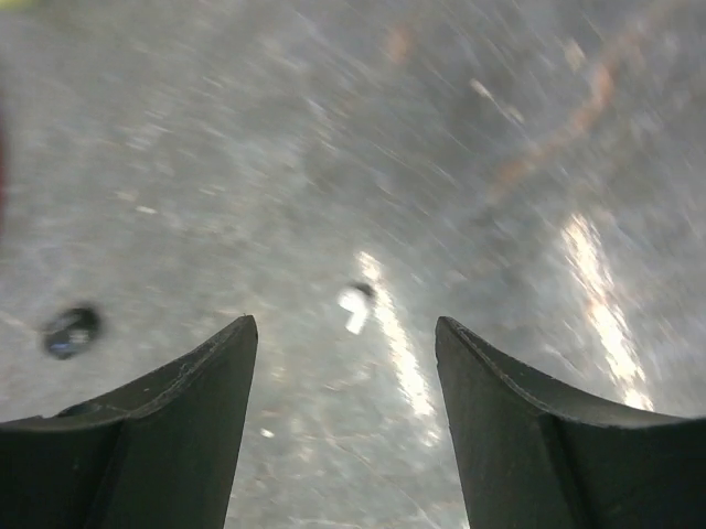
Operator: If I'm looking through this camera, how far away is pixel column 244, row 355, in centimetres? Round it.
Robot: 13 centimetres
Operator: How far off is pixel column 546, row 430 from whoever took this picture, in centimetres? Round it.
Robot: 7 centimetres
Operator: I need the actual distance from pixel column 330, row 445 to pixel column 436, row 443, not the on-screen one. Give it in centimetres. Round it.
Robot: 8 centimetres
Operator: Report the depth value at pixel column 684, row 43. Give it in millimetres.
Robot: 202 millimetres
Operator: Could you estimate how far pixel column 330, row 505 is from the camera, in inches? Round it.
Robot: 13 inches
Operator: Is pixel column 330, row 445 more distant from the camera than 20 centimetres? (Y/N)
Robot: Y
